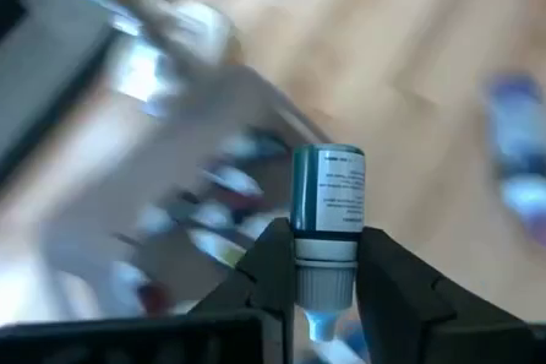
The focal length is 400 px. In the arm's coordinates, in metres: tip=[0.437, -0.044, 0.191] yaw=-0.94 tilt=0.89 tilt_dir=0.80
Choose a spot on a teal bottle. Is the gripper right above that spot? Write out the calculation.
Teal bottle: at (327, 190)
Spot straight below the gripper: (333, 240)
Gap right in the image ≈ 0.002 m
Gap up in the image ≈ 0.006 m
Image right, in the arm's axes = (cos(yaw), sin(yaw)) = (cos(-0.94), sin(-0.94)) = (0.590, -0.808)
Image up, in the arm's axes = (-sin(yaw), cos(yaw)) = (0.808, 0.590)
Move = gap right × image right + gap up × image up = 0.002 × (0.590, -0.808) + 0.006 × (0.808, 0.590) = (0.006, 0.002) m
Target = tip + move = (0.437, -0.044) + (0.006, 0.002) = (0.443, -0.042) m
Length of the move = √(0.006² + 0.002²) = 0.006 m
Lined up (within 0.02 m)? 0.006 < 0.02, so yes
